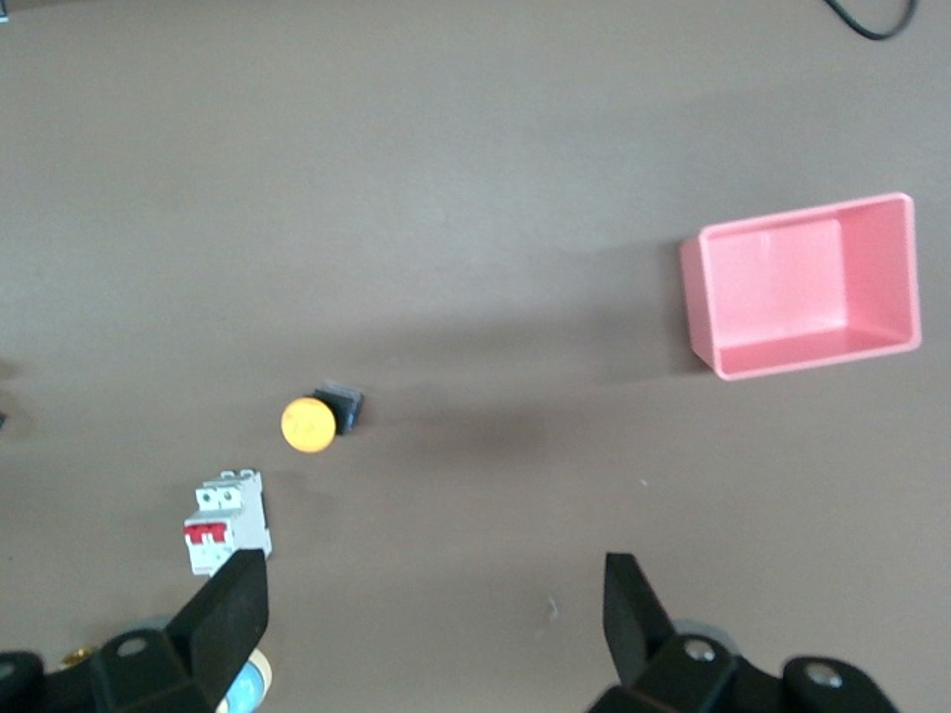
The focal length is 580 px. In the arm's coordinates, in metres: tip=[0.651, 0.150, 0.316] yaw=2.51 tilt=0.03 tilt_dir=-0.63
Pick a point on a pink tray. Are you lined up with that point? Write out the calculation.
Pink tray: at (807, 288)
Spot straight below the gripper: (474, 386)
Offset right in the picture ≈ 0.272 m
Offset up in the picture ≈ 0.079 m
Picture right, in the arm's axes = (cos(yaw), sin(yaw)) = (cos(2.51), sin(2.51)) = (-0.807, 0.590)
Picture up, in the arm's axes = (-sin(yaw), cos(yaw)) = (-0.590, -0.807)
Move = offset right × picture right + offset up × picture up = 0.272 × (-0.807, 0.590) + 0.079 × (-0.590, -0.807) = (-0.266, 0.097) m
New position = tip + move = (0.651, 0.150) + (-0.266, 0.097) = (0.385, 0.247) m
Length of the move = √((-0.266)² + 0.097²) = 0.283 m
Lined up (within 0.02 m)? 0.283 ≥ 0.02, so no
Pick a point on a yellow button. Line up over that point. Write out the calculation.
Yellow button: at (308, 427)
Spot straight below the gripper: (474, 386)
Offset right in the picture ≈ -0.115 m
Offset up in the picture ≈ -0.016 m
Picture right, in the arm's axes = (cos(yaw), sin(yaw)) = (cos(2.51), sin(2.51)) = (-0.807, 0.590)
Picture up, in the arm's axes = (-sin(yaw), cos(yaw)) = (-0.590, -0.807)
Move = offset right × picture right + offset up × picture up = -0.115 × (-0.807, 0.590) + (-0.016) × (-0.590, -0.807) = (0.102, -0.055) m
New position = tip + move = (0.651, 0.150) + (0.102, -0.055) = (0.753, 0.095) m
Length of the move = √(0.102² + (-0.055)²) = 0.116 m
Lined up before moving (within 0.02 m)? 0.116 ≥ 0.02, so no
